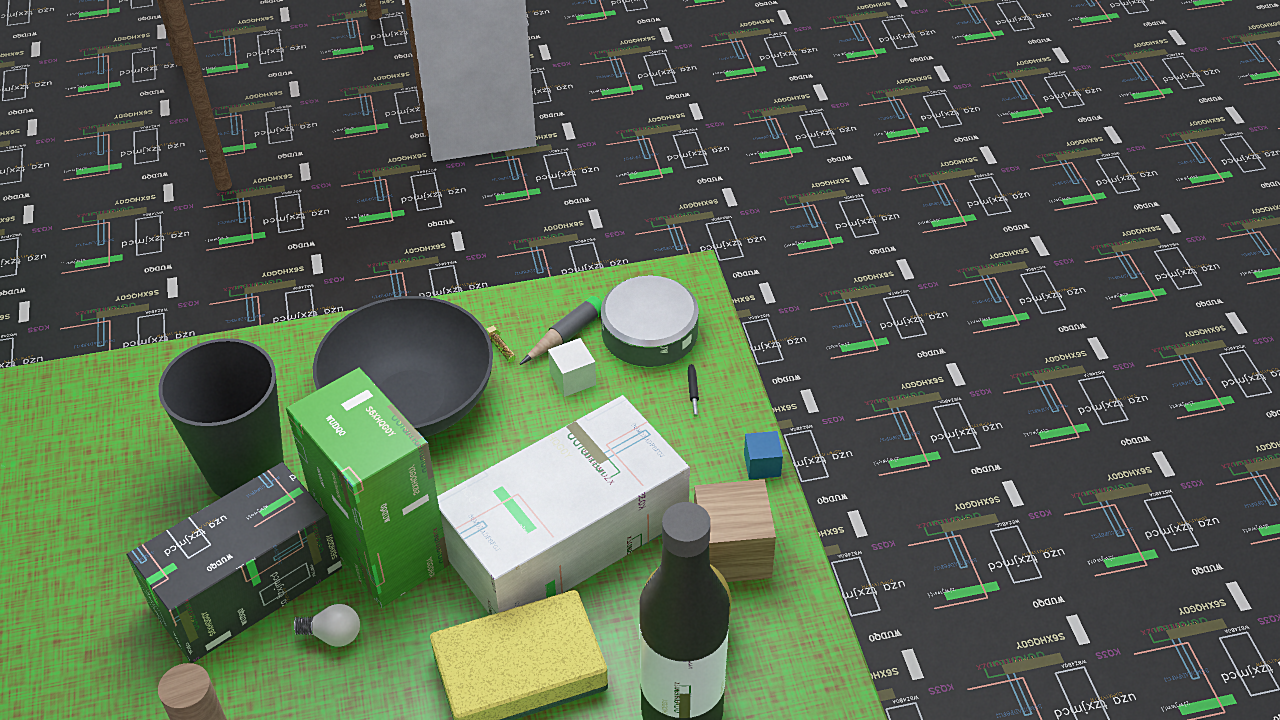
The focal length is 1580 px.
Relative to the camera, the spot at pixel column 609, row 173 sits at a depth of 2.79 meters.
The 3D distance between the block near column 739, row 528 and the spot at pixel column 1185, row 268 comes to 1.68 meters.
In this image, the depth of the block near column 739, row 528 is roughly 1.19 meters.
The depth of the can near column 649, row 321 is 1.36 meters.
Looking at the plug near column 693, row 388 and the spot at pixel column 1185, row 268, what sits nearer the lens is the plug near column 693, row 388.
